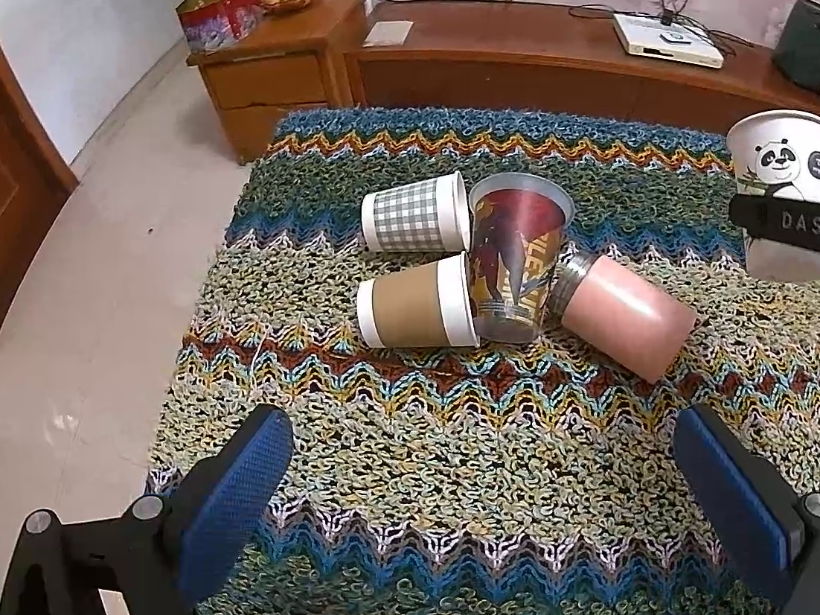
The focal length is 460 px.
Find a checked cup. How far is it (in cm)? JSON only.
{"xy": [411, 220], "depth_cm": 36.8}
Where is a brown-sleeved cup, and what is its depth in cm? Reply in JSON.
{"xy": [414, 305], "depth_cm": 31.7}
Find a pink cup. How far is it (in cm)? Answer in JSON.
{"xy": [623, 316], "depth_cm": 31.3}
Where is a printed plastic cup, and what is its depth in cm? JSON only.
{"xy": [515, 257], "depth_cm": 32.9}
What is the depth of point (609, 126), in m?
0.518
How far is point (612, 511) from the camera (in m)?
0.287
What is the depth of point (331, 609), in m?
0.244
